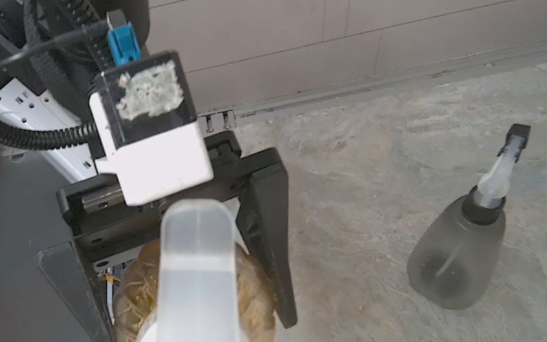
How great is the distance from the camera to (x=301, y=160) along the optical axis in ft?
2.25

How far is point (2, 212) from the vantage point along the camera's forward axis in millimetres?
632

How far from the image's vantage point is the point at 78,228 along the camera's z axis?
218 mm

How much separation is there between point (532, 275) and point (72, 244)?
55.6 centimetres

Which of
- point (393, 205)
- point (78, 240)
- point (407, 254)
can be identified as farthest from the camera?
point (393, 205)

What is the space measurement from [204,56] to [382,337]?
0.48m

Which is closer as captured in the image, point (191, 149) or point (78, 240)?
point (191, 149)

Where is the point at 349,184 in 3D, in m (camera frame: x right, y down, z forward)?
(0.102, 0.022, 0.659)

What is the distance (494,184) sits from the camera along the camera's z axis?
44.2 cm

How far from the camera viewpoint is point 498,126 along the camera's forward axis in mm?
710

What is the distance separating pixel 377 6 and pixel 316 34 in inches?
3.76

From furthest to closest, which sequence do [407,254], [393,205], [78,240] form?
[393,205] → [407,254] → [78,240]

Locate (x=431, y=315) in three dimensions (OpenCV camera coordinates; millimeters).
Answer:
(181, 164, 553)

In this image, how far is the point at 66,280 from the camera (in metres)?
0.20

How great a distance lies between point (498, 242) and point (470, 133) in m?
0.26

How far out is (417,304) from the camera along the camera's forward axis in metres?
0.56

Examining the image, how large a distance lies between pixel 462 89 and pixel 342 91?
178 mm

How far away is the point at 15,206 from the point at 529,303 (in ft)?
2.36

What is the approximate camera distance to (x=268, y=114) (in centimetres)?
74.4

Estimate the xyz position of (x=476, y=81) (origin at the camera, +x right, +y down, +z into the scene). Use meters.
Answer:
(0.304, -0.125, 0.763)

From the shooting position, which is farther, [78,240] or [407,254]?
[407,254]

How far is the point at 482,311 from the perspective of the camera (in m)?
0.56
